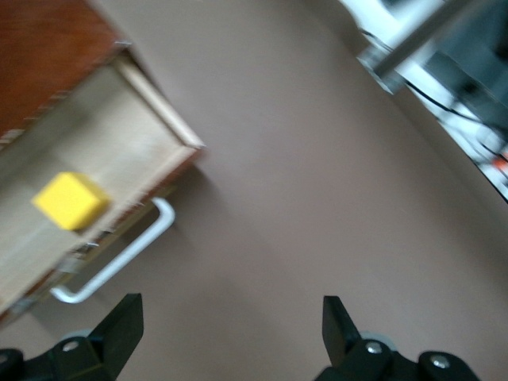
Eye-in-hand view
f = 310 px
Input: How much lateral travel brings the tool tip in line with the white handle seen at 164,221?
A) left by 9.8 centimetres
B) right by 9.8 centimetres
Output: A)
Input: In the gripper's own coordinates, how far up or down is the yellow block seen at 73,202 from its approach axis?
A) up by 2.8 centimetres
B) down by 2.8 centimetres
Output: A)
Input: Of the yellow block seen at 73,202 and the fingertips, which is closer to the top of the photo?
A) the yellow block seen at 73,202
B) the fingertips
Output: A)
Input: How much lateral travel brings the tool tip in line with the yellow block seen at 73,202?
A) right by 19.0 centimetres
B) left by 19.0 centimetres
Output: B)
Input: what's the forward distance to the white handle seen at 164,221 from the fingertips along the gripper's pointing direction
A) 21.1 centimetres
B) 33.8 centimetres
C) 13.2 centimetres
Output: A)
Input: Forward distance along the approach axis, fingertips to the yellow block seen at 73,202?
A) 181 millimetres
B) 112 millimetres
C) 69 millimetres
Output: A)
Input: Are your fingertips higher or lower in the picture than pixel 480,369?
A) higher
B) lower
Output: A)
